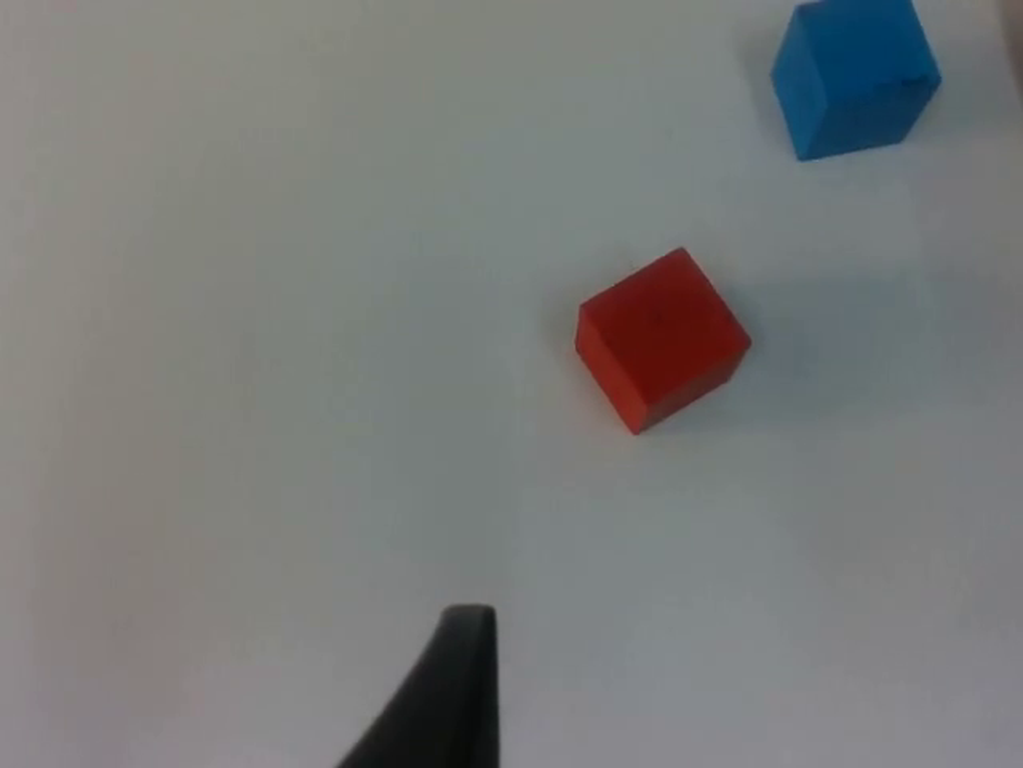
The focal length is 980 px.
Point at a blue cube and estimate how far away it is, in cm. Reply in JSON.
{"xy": [854, 76], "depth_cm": 41.6}
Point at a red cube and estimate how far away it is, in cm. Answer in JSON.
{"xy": [662, 338], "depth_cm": 38.3}
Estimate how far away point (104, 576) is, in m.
0.41
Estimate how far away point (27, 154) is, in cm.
47.0
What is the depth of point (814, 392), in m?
0.43
